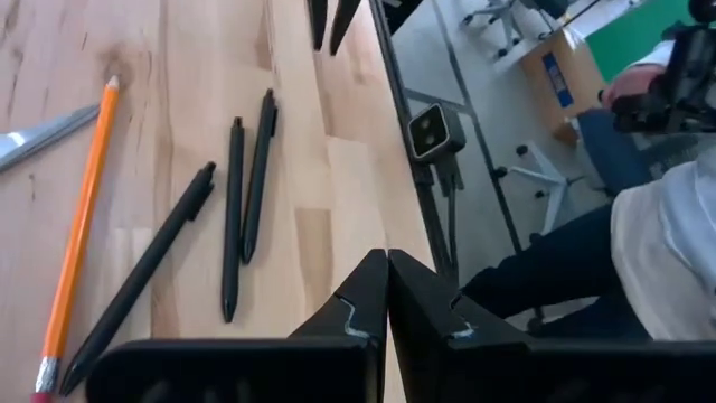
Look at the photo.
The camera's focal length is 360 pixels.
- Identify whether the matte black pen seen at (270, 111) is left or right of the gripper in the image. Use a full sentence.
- Aligning the TCP with the matte black pen seen at (270, 111) requires a shift to the left.
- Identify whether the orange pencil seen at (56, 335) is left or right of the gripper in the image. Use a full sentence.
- Aligning the TCP with the orange pencil seen at (56, 335) requires a shift to the left.
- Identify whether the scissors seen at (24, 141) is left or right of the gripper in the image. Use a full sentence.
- Aligning the TCP with the scissors seen at (24, 141) requires a shift to the left.
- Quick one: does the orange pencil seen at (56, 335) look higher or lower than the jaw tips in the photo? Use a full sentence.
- In the photo, the orange pencil seen at (56, 335) appears lower than the jaw tips.
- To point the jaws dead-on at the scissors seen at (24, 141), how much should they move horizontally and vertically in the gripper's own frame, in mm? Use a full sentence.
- To center the scissors seen at (24, 141) on the tool axis, the gripper moves 191 mm to the left and 21 mm up.
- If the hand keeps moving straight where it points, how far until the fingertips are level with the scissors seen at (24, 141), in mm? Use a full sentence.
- Along the tool axis, the scissors seen at (24, 141) sits beyond the tool tip by 95 mm.
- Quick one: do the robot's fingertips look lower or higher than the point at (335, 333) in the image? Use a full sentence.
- The robot's fingertips are higher in the image.
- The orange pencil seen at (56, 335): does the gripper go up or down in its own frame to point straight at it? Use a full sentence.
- To aim directly at the orange pencil seen at (56, 335), the end effector must shift, in its own frame, down.
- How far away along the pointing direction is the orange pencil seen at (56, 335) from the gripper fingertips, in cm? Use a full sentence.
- For the fingertips to be even with the orange pencil seen at (56, 335), the arm must advance 4.1 cm.
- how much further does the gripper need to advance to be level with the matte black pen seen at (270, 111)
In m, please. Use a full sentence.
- The approach-axis offset between the TCP and the matte black pen seen at (270, 111) is 0.197 m.
